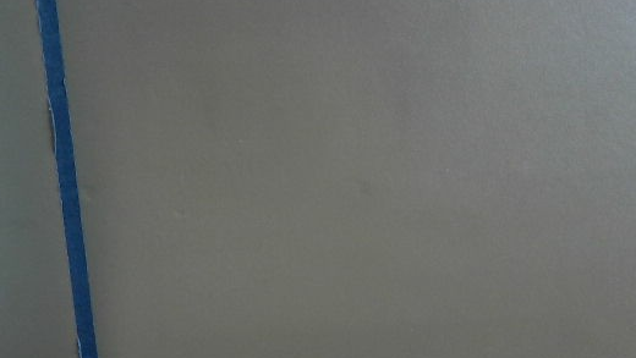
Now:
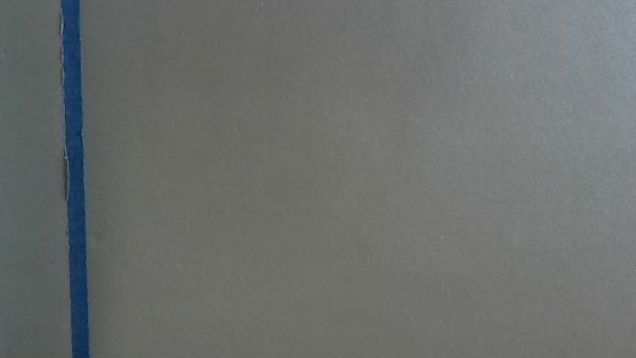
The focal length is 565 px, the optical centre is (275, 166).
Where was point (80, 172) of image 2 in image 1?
[66, 124]
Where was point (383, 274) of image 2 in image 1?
[387, 212]
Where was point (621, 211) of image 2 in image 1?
out of view
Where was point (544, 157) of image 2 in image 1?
[553, 78]
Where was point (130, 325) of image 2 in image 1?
[130, 278]
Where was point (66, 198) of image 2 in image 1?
[54, 152]
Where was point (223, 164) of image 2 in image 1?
[213, 106]
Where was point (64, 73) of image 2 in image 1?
[40, 20]
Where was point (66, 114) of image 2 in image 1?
[46, 63]
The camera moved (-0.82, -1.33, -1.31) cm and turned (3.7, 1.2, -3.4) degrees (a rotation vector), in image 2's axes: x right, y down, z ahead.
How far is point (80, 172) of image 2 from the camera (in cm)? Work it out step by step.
Same point in image 1: (66, 124)
Lens distortion: small
Corrected for the turn = (66, 124) rotated by (-3.7, -1.2, 3.4) degrees = (55, 148)
Parallax in x = 55 − 80 = -25 px
Pixels from centre = 55 − 275 = -220 px
Depth = (focal length × move right − pixels from centre × move ahead) ÷ parallax = (565 × (-0.82) − (-220) × (-1.31)) ÷ (-25) = (-463.3 − 288.2) ÷ (-25) = -751.5 ÷ (-25) = 30.1 cm
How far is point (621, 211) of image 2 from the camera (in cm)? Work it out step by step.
Same point in image 1: out of view, so can't triangulate
Estimated depth ≈ 32.3 cm
